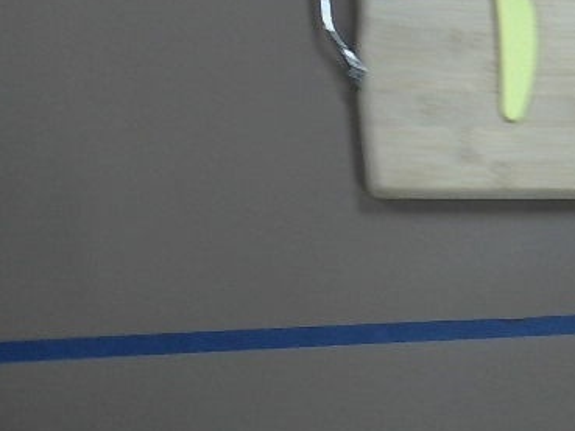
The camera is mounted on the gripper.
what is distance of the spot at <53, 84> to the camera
37.6 cm.
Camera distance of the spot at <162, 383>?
35.0 cm.
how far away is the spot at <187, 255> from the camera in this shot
36.6 cm.
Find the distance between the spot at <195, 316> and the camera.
35.9 cm.
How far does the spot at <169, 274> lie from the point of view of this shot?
36.2 cm.
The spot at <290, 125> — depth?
38.8 cm.
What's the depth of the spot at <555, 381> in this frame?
37.5 cm.
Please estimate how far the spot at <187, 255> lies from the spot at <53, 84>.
11.4 cm.
